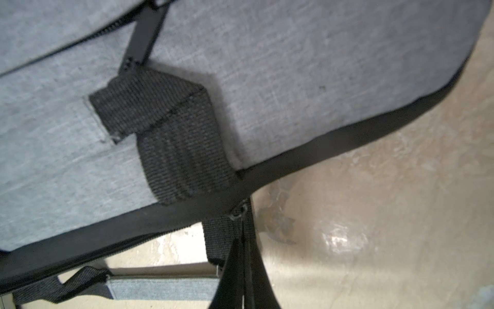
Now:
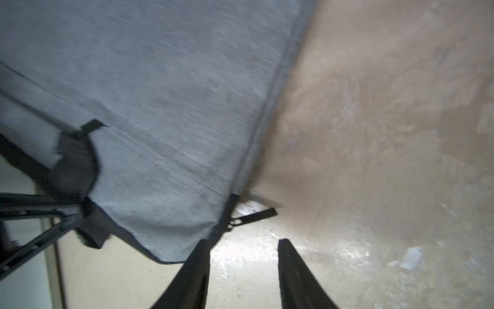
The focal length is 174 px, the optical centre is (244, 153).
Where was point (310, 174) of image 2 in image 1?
[360, 191]
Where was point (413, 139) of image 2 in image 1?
out of view
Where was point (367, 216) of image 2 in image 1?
[431, 246]
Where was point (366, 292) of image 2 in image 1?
out of view
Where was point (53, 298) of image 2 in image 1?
out of view
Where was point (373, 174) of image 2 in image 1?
[445, 196]
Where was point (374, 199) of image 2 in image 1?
[442, 227]
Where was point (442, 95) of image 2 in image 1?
out of view
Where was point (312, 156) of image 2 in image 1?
[365, 168]
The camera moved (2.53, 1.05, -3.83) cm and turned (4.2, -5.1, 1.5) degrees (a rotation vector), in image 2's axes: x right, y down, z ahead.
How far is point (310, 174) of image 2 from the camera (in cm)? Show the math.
In image 1: (360, 191)
Lens distortion: small
Corrected for the turn = (360, 191) rotated by (-4.2, 5.1, -1.5) degrees = (388, 204)
Parallax in x = 388 - 310 = 78 px
Pixels from centre = 388 - 244 = 144 px
Depth = (focal length · move right - pixels from centre · move ahead) / parallax = (174 · 2.53 - 144 · (-3.83)) / 78 = (440.22 - (-551.52)) / 78 = 991.74 / 78 = 12.7 cm
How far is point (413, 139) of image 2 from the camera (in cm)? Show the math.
In image 1: out of view, so can't triangulate
Depth ≈ 11.1 cm
